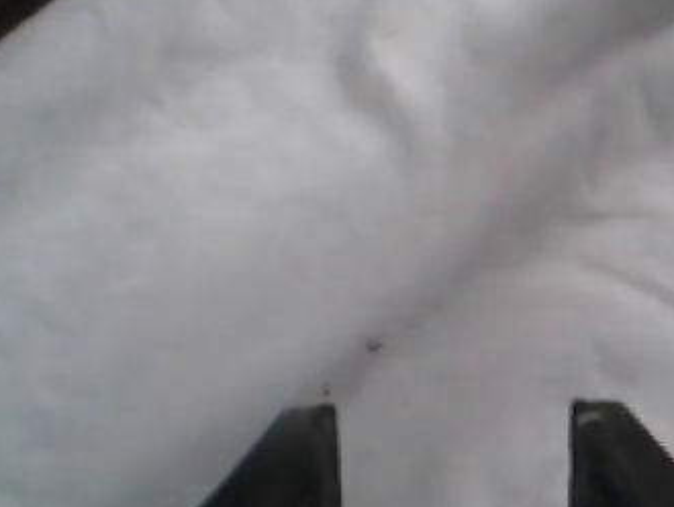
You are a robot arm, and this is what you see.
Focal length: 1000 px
Query: Say the depth of point (315,350).
Result: About 22.1 cm.
Query: Point (88,99) — depth?
Result: About 23.4 cm.
Query: Point (88,99) and point (525,33): distance?
Result: About 10.2 cm.
Query: What distance separates point (638,137) from point (617,471)?
Result: About 14.5 cm.
Query: Range to point (617,471)?
Result: About 10.1 cm.
